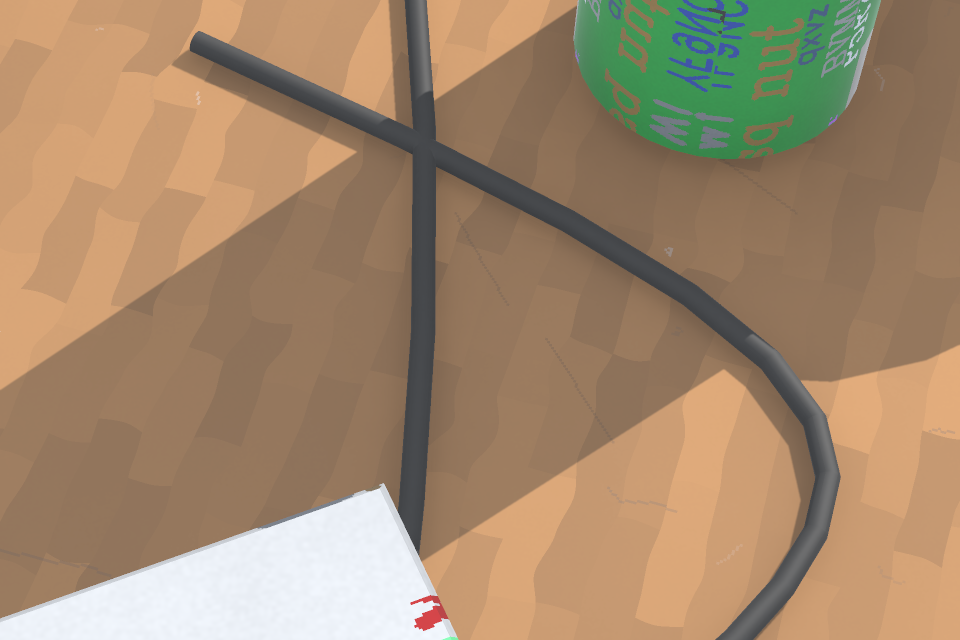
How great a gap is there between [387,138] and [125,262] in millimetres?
63

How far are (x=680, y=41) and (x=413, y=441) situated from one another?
3.87 inches

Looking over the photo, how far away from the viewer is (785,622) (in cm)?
46.4

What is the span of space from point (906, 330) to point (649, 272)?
55 millimetres

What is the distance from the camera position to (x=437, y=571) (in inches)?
18.38

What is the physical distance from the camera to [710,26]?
1.594 feet

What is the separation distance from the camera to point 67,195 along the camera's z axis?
0.513 m

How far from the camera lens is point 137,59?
535 millimetres

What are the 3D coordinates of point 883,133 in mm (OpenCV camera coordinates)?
(89, -41, 533)

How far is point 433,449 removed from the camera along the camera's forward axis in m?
0.482

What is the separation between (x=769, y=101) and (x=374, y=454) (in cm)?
11.1

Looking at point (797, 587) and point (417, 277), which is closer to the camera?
point (797, 587)

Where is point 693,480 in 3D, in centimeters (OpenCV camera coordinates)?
(4.2, 3.2, 48.1)

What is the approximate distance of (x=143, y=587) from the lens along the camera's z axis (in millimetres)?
224

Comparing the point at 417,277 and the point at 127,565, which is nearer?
the point at 127,565

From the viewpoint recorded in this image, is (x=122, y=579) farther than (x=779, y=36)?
No

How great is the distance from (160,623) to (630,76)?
305mm

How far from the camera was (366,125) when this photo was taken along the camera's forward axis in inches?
20.58

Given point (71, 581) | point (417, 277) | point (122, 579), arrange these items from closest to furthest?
point (122, 579) → point (71, 581) → point (417, 277)

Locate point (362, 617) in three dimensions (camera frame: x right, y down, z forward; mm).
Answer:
(-11, 27, 223)

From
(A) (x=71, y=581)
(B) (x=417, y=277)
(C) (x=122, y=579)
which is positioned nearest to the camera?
(C) (x=122, y=579)

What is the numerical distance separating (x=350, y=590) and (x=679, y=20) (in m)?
0.282

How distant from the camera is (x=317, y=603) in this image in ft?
0.734
